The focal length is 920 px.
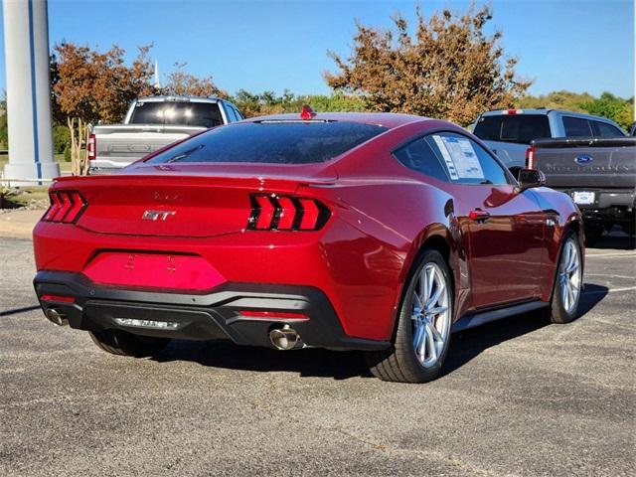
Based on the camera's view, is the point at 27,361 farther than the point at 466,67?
No

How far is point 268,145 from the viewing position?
528 cm

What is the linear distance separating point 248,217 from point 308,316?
1.83ft

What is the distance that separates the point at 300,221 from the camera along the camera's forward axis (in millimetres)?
4379

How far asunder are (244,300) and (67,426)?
99cm

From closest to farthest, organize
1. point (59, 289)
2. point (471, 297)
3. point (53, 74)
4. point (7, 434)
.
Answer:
point (7, 434)
point (59, 289)
point (471, 297)
point (53, 74)

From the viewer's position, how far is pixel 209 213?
450cm

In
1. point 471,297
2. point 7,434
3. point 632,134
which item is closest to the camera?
point 7,434

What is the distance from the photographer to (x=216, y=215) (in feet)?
14.7

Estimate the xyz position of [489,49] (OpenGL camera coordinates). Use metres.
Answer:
(6.06, 6.69, -32.66)

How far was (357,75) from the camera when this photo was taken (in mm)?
32844

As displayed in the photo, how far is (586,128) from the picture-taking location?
16.6 meters

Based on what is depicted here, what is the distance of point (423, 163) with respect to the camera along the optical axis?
5.49m

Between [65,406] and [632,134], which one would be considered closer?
[65,406]

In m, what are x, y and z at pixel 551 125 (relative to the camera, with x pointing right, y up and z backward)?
(3.96, 1.92, -15.71)

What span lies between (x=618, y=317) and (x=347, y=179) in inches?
146

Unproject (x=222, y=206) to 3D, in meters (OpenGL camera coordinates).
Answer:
(-0.47, 0.16, -4.48)

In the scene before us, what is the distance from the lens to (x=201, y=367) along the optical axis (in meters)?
5.48

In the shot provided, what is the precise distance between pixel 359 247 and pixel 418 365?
886 mm

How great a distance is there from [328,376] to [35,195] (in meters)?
19.5

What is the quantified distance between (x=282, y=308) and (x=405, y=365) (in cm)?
97

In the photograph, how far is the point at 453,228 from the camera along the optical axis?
5.40m
